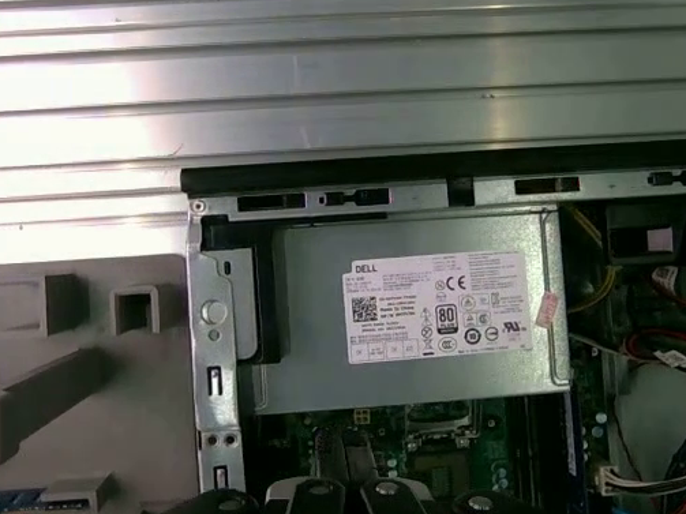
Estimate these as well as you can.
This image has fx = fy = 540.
How much distance separates the camera from the spot at pixel (15, 71)?
1) 0.157 m 2) 0.240 m 3) 0.365 m
Answer: 3
Determine the distance from the spot at pixel (15, 71) to the spot at pixel (412, 505).
1) 0.401 m 2) 0.267 m 3) 0.178 m
Answer: 1
please estimate depth for the spot at pixel (379, 72)
1) 0.387 m 2) 0.251 m 3) 0.598 m 4) 0.922 m
Answer: 1
For this image, determine the depth of the spot at pixel (608, 255).
1) 0.237 m 2) 0.429 m 3) 0.777 m 4) 0.131 m
Answer: 1
